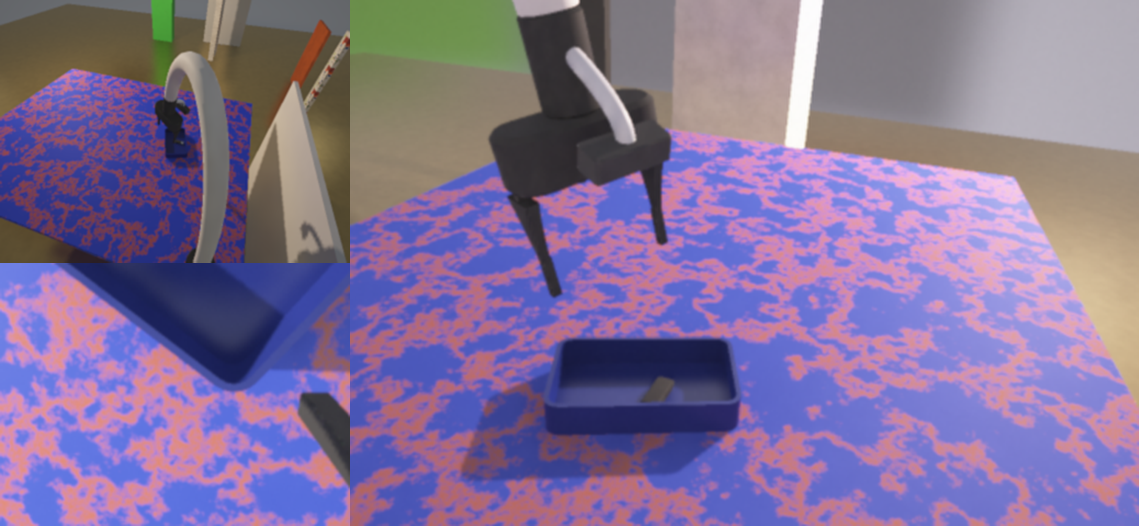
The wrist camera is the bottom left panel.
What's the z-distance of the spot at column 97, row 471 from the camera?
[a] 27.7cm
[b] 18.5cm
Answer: [a] 27.7cm
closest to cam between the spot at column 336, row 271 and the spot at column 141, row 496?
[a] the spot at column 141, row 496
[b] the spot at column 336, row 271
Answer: [b] the spot at column 336, row 271
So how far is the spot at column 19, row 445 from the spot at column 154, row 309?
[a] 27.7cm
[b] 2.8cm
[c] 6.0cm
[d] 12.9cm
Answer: [d] 12.9cm
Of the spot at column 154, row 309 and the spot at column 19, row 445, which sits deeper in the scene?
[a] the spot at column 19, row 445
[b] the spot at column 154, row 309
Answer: [a] the spot at column 19, row 445
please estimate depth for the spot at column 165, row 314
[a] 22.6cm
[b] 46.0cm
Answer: [a] 22.6cm
